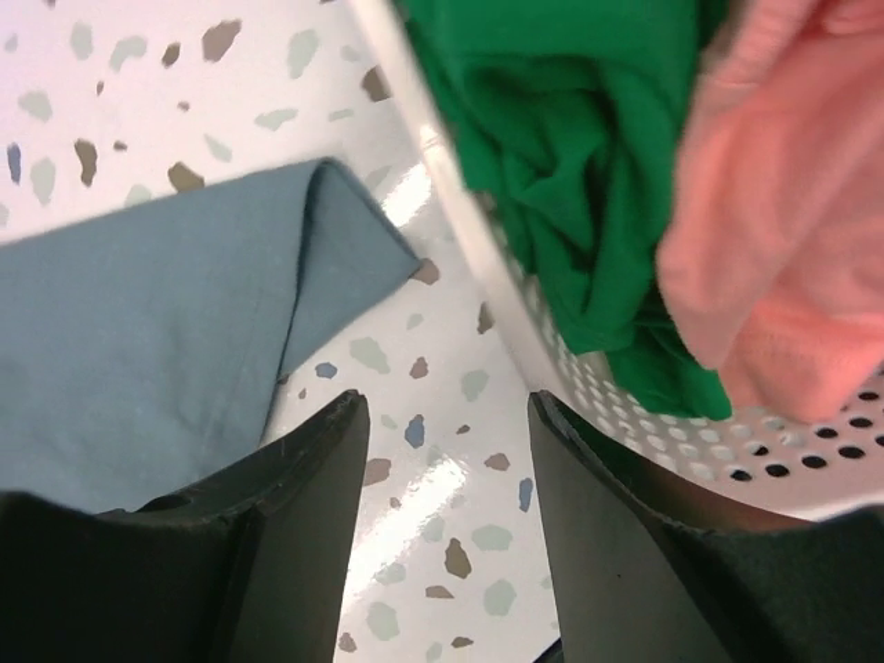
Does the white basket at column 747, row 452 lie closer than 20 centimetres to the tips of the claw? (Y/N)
Y
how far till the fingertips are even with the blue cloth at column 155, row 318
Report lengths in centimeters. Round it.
approximately 8 centimetres
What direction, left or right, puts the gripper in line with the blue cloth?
left
